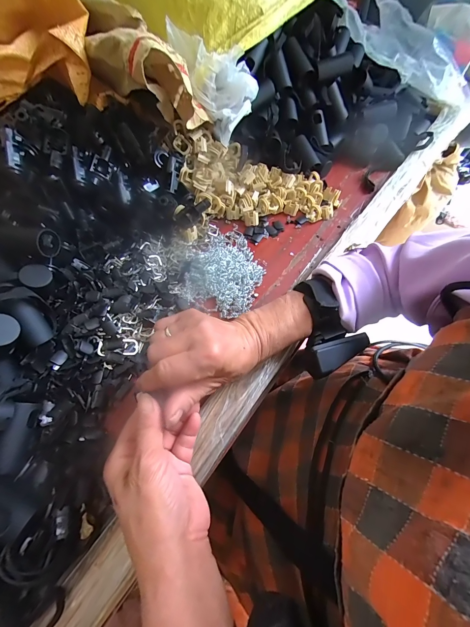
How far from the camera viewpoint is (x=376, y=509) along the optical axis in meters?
0.151

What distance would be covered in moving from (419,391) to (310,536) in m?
0.170

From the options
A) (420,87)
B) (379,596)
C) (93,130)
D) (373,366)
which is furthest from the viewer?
(420,87)

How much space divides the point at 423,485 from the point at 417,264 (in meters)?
0.182

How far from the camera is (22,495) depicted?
0.244m

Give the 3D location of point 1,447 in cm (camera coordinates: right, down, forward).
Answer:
(-20.5, 11.7, 24.3)

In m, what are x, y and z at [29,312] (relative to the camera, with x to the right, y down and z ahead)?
(-0.219, -0.001, 0.295)

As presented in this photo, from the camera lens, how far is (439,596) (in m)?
0.101

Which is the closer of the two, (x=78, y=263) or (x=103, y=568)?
(x=103, y=568)

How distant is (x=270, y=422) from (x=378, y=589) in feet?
0.757

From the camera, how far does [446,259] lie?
22.8cm

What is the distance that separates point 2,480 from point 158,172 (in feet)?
1.335

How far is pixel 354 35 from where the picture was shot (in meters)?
0.530

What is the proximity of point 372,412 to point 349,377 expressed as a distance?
134 mm

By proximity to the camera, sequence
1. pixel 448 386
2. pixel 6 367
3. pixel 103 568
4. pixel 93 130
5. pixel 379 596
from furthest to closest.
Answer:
pixel 93 130 > pixel 6 367 > pixel 103 568 > pixel 448 386 > pixel 379 596

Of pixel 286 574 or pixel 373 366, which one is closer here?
pixel 286 574

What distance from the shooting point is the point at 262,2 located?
1.264 ft

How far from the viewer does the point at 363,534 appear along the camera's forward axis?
147mm

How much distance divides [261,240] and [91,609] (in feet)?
1.403

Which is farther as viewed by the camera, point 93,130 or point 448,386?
point 93,130

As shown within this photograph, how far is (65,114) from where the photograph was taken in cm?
36.7

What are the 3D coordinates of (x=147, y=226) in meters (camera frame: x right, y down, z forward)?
(-0.126, -0.124, 0.397)

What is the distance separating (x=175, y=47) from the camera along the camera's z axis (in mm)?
400
